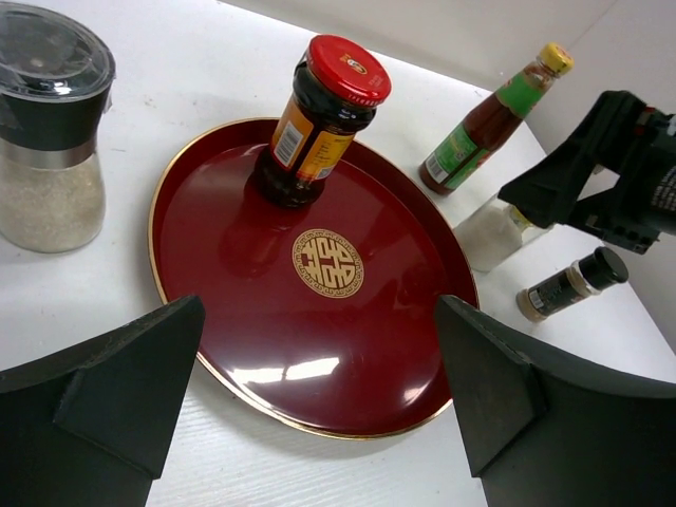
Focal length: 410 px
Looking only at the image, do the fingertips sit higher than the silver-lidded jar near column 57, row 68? No
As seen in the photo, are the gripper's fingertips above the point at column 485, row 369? Yes
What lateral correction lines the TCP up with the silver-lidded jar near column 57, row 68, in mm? Left: 115mm
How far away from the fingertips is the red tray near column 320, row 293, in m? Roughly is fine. ~0.20m
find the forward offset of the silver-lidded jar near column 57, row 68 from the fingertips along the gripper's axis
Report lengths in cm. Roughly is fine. ~10cm
